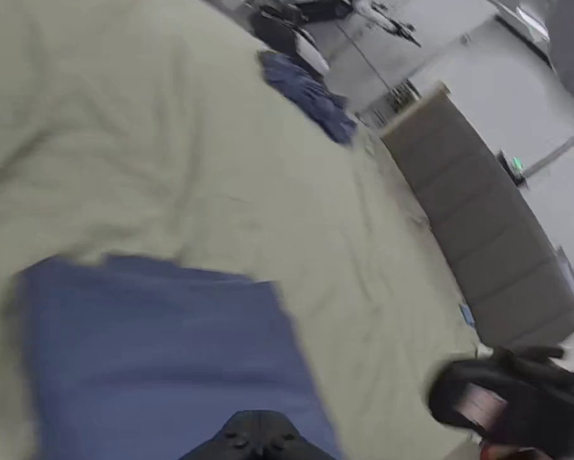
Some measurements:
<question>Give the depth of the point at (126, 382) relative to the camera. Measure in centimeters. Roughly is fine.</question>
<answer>About 18 centimeters</answer>
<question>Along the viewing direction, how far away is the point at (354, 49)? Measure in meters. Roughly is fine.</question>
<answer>About 3.52 meters</answer>
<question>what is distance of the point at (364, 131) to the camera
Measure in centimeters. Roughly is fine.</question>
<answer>About 136 centimeters</answer>
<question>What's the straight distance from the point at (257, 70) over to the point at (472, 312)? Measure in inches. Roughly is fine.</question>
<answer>About 39 inches</answer>
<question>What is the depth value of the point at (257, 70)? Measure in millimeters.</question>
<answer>About 833 millimeters</answer>
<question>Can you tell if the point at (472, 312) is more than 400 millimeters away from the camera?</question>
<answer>Yes</answer>
